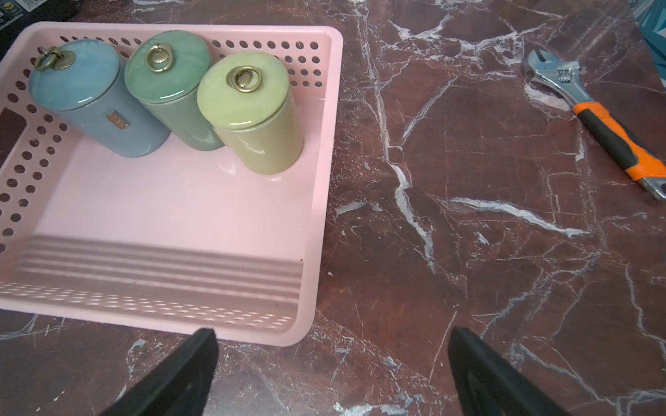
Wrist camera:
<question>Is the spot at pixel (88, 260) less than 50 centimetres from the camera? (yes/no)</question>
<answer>yes</answer>
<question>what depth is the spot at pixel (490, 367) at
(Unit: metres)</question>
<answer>about 0.074 metres</answer>
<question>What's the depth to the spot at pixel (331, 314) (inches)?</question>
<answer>about 9.2 inches</answer>
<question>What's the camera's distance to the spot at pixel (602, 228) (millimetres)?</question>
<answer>about 245 millimetres</answer>
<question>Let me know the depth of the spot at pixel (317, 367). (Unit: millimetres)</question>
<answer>about 221 millimetres</answer>
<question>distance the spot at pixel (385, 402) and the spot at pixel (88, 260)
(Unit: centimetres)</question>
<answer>about 32.0 centimetres</answer>
